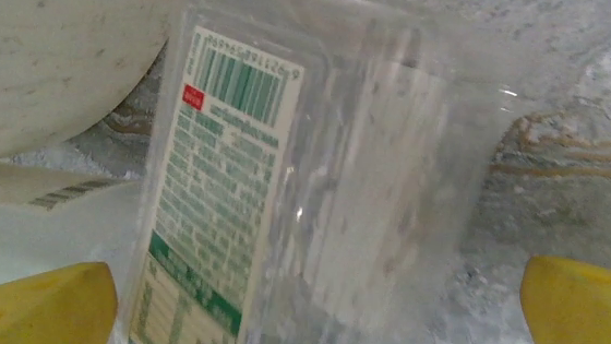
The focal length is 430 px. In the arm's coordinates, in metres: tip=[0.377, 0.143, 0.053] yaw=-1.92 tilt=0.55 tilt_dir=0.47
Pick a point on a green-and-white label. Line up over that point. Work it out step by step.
Green-and-white label: at (239, 96)
Going straight down, the gripper lands at: (319, 280)
Gap right in the image ≈ 0.000 m
Gap up in the image ≈ 0.041 m
Image right, in the arm's axes = (cos(yaw), sin(yaw)) = (cos(-1.92), sin(-1.92)) = (-0.342, -0.940)
Image up, in the arm's axes = (-sin(yaw), cos(yaw)) = (0.940, -0.342)
Move = gap right × image right + gap up × image up = 0.000 × (-0.342, -0.940) + 0.041 × (0.940, -0.342) = (0.039, -0.014) m
Target = tip + move = (0.377, 0.143) + (0.039, -0.014) = (0.416, 0.129) m
Distance to move = √(0.039² + (-0.014)²) = 0.041 m
Lined up already (within 0.02 m)? 0.041 ≥ 0.02, so no
